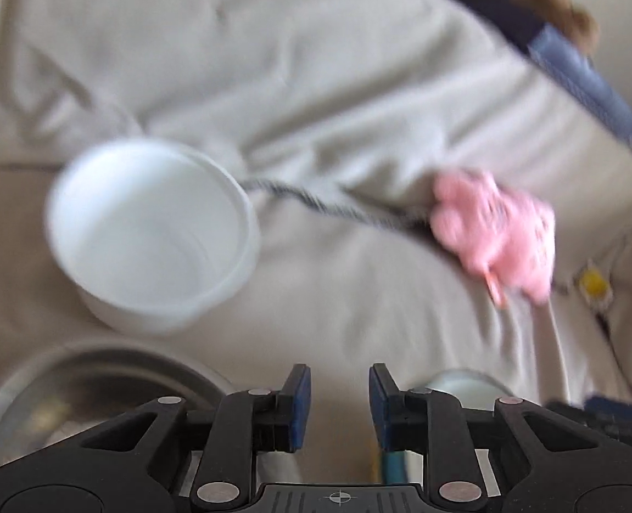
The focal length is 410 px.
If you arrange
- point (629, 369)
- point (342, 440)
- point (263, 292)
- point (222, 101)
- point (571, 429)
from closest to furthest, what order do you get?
1. point (571, 429)
2. point (342, 440)
3. point (263, 292)
4. point (222, 101)
5. point (629, 369)

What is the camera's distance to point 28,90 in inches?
13.49

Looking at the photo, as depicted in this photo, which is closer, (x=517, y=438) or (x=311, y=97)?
(x=517, y=438)

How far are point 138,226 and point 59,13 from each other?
9.42 inches

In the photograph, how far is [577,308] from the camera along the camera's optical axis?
25.59 inches

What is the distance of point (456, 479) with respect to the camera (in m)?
0.061

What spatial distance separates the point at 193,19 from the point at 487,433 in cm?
40.2

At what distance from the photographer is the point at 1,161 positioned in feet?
1.119

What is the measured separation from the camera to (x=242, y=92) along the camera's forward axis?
402 millimetres

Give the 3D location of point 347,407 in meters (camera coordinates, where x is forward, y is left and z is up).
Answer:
(0.324, -0.025, -0.125)

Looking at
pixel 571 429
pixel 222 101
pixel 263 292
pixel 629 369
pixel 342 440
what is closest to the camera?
pixel 571 429

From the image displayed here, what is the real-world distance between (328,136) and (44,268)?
321 millimetres

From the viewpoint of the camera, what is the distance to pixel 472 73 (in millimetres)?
428

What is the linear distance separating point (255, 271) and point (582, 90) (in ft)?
1.641

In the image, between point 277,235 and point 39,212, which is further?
point 277,235

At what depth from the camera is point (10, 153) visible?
1.145 feet

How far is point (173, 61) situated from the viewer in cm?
36.2

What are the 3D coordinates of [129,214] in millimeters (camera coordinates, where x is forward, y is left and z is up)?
(319, 156, 36)

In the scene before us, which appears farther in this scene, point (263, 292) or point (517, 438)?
point (263, 292)

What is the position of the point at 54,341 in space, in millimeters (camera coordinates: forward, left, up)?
(251, 192, -59)

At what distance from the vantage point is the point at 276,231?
1.382 feet

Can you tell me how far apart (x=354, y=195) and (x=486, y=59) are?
0.242 metres

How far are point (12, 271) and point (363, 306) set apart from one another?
0.328 meters
